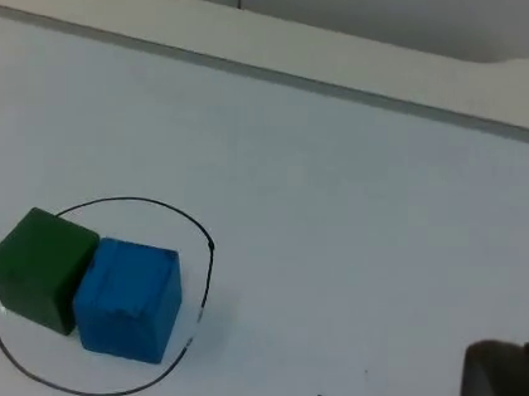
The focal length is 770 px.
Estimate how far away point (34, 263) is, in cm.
44.8
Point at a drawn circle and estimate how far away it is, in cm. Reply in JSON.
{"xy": [57, 361], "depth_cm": 46.0}
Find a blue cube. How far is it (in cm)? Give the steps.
Position in the image: (127, 301)
Edge pixels: (115, 355), (139, 245)
Size in pixels = √((139 - 115)² + (355 - 245)²) = 113 px
Physical size ≈ 6.7 cm
Depth = focal length × physical size / size in pixels = 770 × 6.7 / 113 = 45.7 cm
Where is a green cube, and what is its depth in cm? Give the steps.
Position in the image: (38, 265)
Edge pixels: (20, 315), (60, 218)
Size in pixels = √((60 - 20)² + (315 - 218)²) = 105 px
Physical size ≈ 6.5 cm
Depth = focal length × physical size / size in pixels = 770 × 6.5 / 105 = 47.7 cm
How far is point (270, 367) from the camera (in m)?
0.455
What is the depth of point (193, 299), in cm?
49.0
